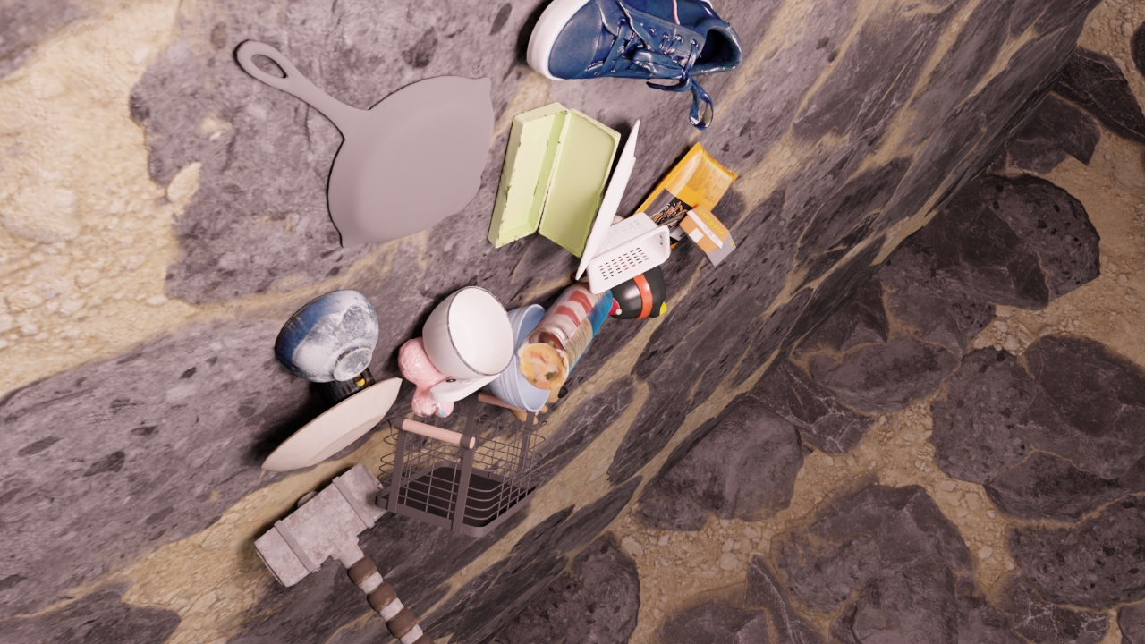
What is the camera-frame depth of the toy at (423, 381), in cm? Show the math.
Edge pixels: (416, 337), (441, 417)
True size across the line of sight: about 10.6 cm
Size in the image = sqrt((441 - 416)^2 + (417 - 337)^2) = 84 px
Focal length: about 820 px
Depth = focal length * true size / size in the image = 820 * 10.6 / 84 = 103.5 cm
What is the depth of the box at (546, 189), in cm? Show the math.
Edge pixels: (556, 102), (527, 236)
True size across the line of sight: about 15.7 cm
Size in the image = sqrt((556 - 527)^2 + (236 - 102)^2) = 137 px
Depth = focal length * true size / size in the image = 820 * 15.7 / 137 = 94.0 cm
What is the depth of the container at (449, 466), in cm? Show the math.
Edge pixels: (381, 466), (535, 464)
True size across the line of sight: about 21.4 cm
Size in the image = sqrt((535 - 381)^2 + (466 - 464)^2) = 154 px
Depth = focal length * true size / size in the image = 820 * 21.4 / 154 = 113.9 cm
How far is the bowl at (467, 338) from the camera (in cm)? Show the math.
Edge pixels: (467, 286), (467, 379)
True size across the line of sight: about 11.5 cm
Size in the image = 379 - 286 = 93 px
Depth = focal length * true size / size in the image = 820 * 11.5 / 93 = 101.4 cm
